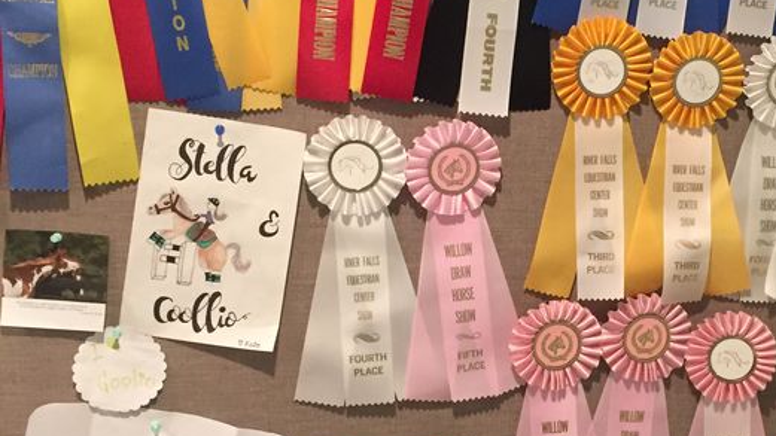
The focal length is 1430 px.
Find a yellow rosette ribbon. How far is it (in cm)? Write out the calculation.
Position in the image: (592, 162)
Edge pixels: (580, 299), (609, 17)
Size in pixels = √((609 - 580)² + (299 - 17)²) = 283 px
Real size ≈ 29.6 cm
Depth = focal length × real size / size in pixels = 1430 × 29.6 / 283 = 149.6 cm
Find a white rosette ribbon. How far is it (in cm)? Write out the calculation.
Position in the image: (356, 270)
Edge pixels: (356, 115), (356, 404)
Size in pixels = 404 - 115 = 289 px
Real size ≈ 29.6 cm
Depth = focal length × real size / size in pixels = 1430 × 29.6 / 289 = 146.5 cm
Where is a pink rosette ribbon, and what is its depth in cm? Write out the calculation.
Position in the image: (458, 270)
Edge pixels: (455, 121), (460, 401)
Size in pixels = √((460 - 455)² + (401 - 121)²) = 280 px
Real size ≈ 29.0 cm
Depth = focal length × real size / size in pixels = 1430 × 29.0 / 280 = 148.1 cm
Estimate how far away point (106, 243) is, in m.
1.42
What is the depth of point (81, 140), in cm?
139.9
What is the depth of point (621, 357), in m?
1.52
